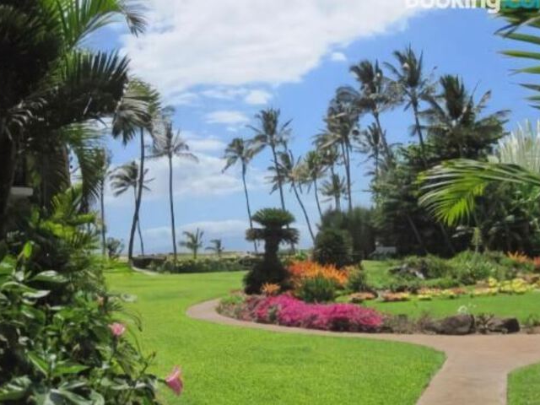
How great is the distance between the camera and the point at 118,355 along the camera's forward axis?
422 centimetres

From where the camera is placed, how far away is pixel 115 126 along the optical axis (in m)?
6.28

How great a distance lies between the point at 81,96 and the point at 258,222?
14690mm

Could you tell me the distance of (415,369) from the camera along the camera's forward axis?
8112 millimetres

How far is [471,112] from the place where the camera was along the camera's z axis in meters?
40.3

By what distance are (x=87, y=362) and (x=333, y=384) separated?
3987mm

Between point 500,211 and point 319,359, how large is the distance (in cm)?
2632

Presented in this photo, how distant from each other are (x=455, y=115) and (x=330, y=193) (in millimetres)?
28573

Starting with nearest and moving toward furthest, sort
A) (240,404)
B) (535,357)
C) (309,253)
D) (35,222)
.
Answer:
(35,222), (240,404), (535,357), (309,253)

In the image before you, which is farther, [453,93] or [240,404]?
[453,93]

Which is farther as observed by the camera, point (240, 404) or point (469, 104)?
point (469, 104)

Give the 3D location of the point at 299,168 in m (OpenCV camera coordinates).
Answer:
(2.64, -3.10, 62.74)

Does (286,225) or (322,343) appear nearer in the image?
(322,343)

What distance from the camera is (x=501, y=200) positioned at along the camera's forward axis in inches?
1290

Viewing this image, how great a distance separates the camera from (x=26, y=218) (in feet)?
17.3

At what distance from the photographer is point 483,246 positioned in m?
33.6

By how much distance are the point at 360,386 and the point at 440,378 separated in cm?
108

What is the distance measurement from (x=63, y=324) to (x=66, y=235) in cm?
182

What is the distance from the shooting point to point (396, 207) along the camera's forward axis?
4167 cm

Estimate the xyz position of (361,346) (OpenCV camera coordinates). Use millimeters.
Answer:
(1339, 2105, 10118)

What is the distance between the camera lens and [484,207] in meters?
33.9

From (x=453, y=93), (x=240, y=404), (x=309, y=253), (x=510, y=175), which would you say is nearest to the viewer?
(x=510, y=175)

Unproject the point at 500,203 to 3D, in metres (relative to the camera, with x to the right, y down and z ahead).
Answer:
(10.93, 0.06, 32.79)
